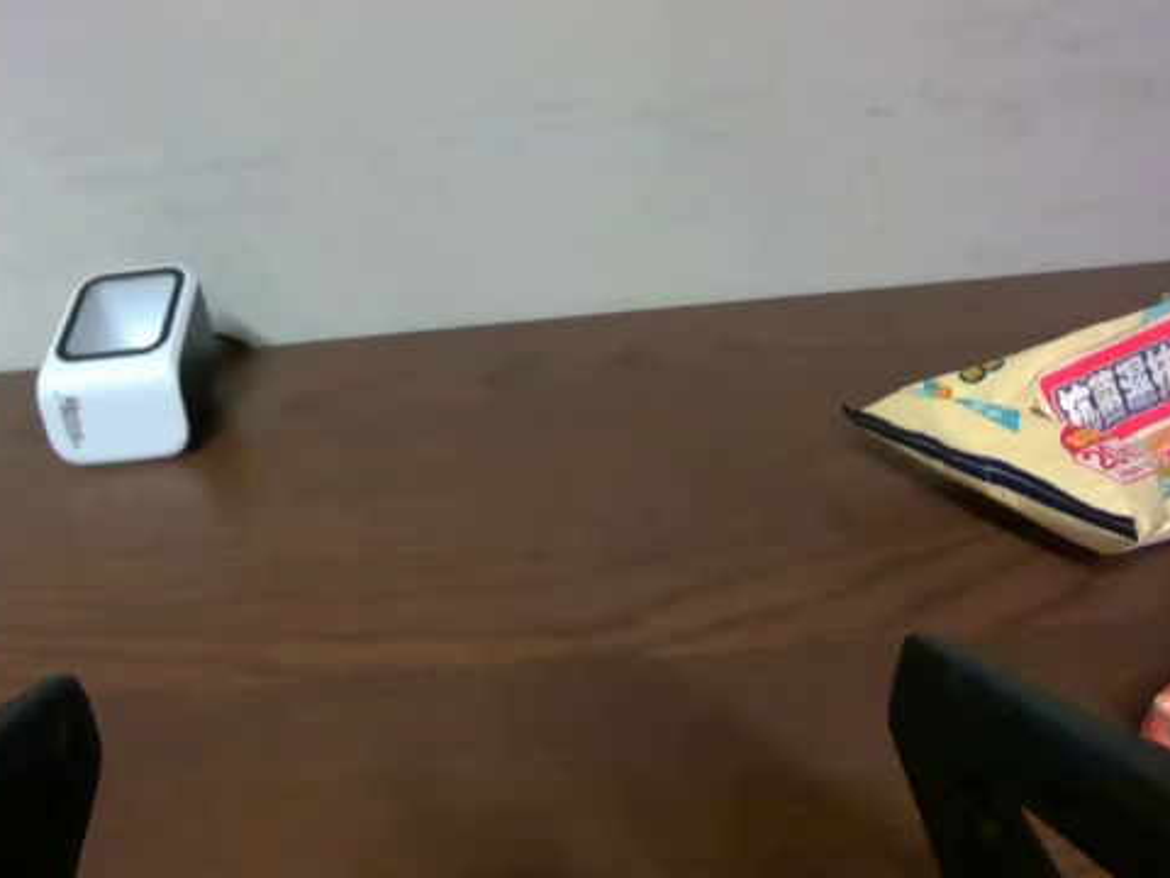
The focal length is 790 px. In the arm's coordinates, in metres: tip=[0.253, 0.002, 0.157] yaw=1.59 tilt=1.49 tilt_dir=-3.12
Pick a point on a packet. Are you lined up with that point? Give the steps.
Packet: at (1095, 428)
Where the gripper would land if it went straight down: below the image
Error right in the image ≈ 0.275 m
Error up in the image ≈ 0.249 m
Image right, in the arm's axes = (cos(yaw), sin(yaw)) = (cos(1.59), sin(1.59)) = (-0.019, 1.000)
Image up, in the arm's axes = (-sin(yaw), cos(yaw)) = (-1.000, -0.019)
Move = error right × image right + error up × image up = 0.275 × (-0.019, 1.000) + 0.249 × (-1.000, -0.019) = (-0.254, 0.270) m
New position = tip + move = (0.253, 0.002) + (-0.254, 0.270) = (-0.001, 0.272) m
Length of the move = √((-0.254)² + 0.270²) = 0.371 m
Lined up (within 0.02 m)? 0.371 ≥ 0.02, so no
